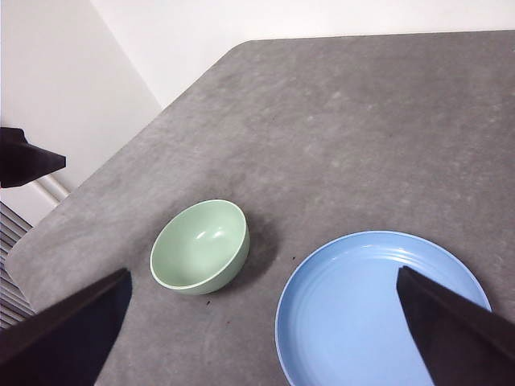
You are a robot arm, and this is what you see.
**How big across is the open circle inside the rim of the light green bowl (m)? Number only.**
0.135

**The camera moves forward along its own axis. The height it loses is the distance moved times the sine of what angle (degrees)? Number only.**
41

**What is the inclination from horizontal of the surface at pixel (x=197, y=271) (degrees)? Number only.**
0

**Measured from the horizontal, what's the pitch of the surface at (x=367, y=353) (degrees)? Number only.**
2

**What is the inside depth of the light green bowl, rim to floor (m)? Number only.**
0.051

